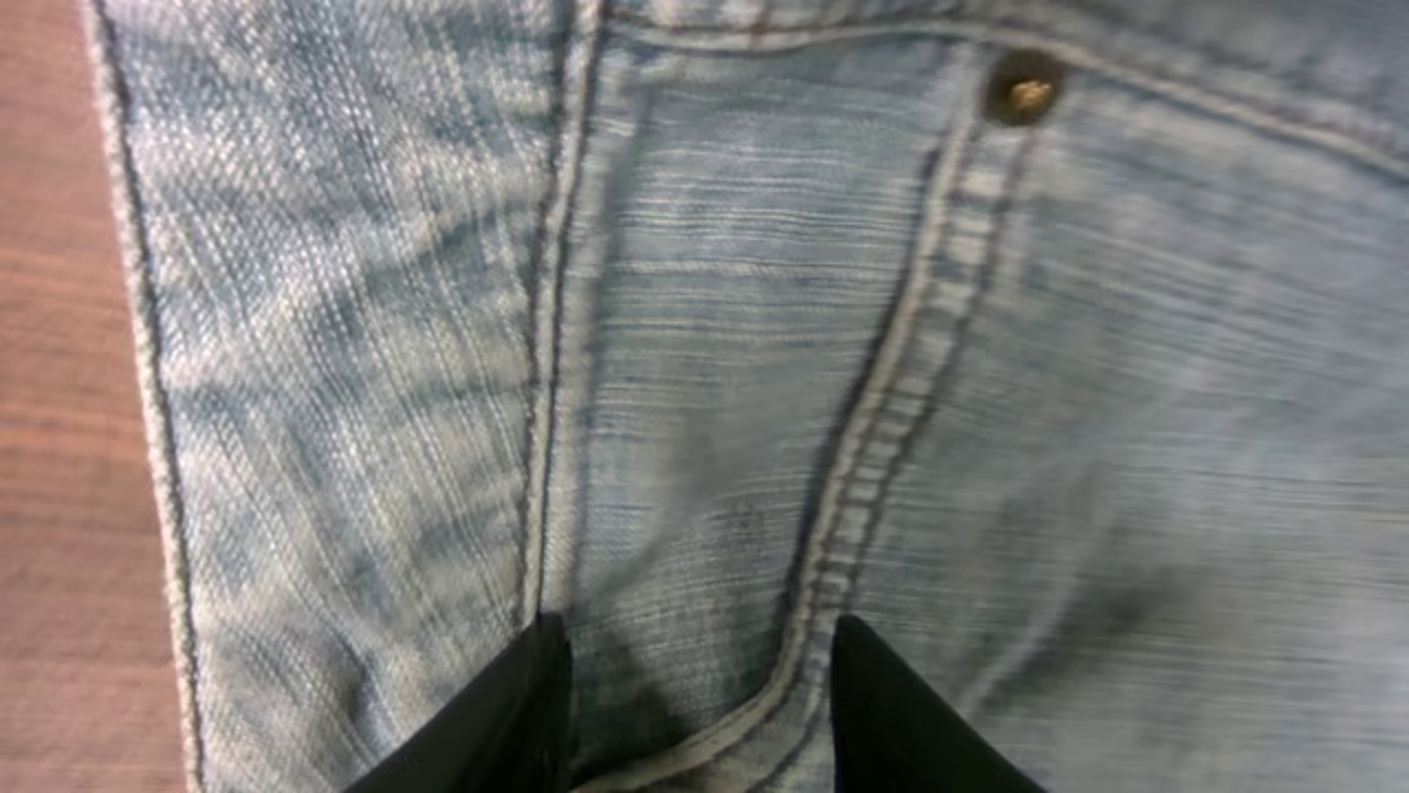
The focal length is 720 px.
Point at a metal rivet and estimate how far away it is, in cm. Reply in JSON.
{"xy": [1024, 80], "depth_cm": 13.5}
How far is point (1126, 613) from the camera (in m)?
0.15
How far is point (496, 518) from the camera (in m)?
0.12
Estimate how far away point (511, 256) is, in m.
0.12
